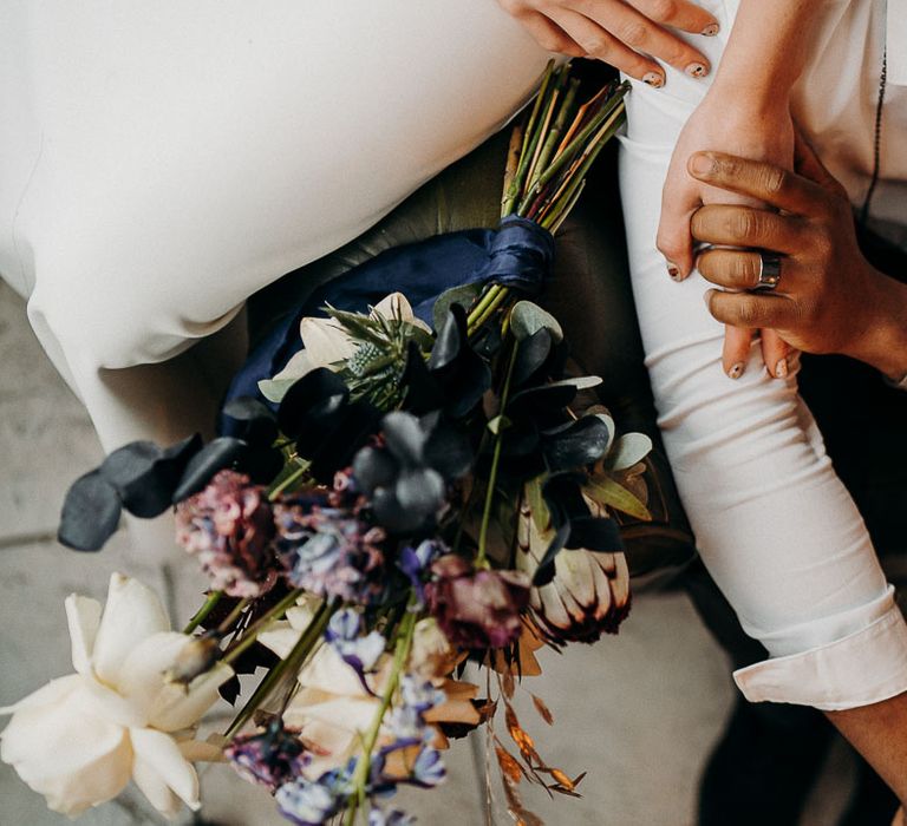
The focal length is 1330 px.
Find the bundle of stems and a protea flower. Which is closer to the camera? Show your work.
Bundle of stems: pixel (552, 159), depth: about 90.0 cm
Protea flower: pixel (573, 584), depth: about 69.9 cm
Comparison: 69.9 < 90.0
Answer: protea flower
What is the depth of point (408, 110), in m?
0.84
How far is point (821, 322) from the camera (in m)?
0.89
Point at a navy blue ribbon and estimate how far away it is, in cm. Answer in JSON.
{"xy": [411, 279], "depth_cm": 89.7}
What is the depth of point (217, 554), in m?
0.62
